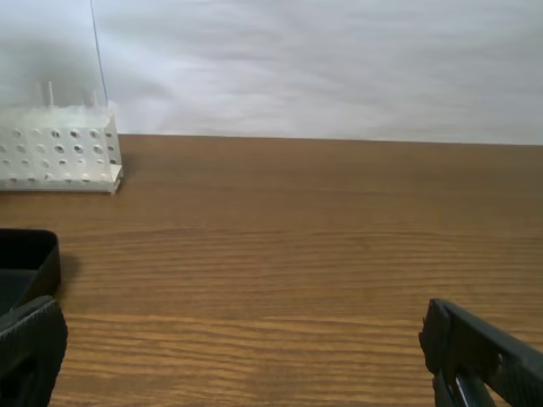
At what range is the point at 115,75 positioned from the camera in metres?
0.556

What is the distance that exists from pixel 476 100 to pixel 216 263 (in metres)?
0.524

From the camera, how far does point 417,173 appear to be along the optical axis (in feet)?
1.834

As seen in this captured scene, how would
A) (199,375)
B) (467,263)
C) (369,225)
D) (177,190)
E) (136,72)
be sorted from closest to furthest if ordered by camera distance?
(199,375) → (467,263) → (369,225) → (177,190) → (136,72)

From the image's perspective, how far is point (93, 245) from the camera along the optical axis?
36.7cm

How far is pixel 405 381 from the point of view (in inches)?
10.76

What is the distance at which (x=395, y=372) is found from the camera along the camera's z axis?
10.97 inches

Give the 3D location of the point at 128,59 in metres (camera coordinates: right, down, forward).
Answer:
(-0.217, -0.219, 0.546)

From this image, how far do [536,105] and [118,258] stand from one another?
2.261ft

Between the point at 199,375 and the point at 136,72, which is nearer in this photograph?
the point at 199,375

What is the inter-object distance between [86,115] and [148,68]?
6.82 inches

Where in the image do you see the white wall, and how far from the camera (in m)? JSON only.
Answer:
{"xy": [336, 68], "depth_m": 0.581}

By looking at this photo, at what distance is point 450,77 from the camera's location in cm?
60.3

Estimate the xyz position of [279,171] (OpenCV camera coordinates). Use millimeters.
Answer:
(11, -46, 532)

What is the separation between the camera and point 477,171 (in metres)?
0.581

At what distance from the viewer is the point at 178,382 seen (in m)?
0.254

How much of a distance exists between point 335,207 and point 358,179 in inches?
3.46

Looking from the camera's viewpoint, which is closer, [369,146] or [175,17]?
[175,17]
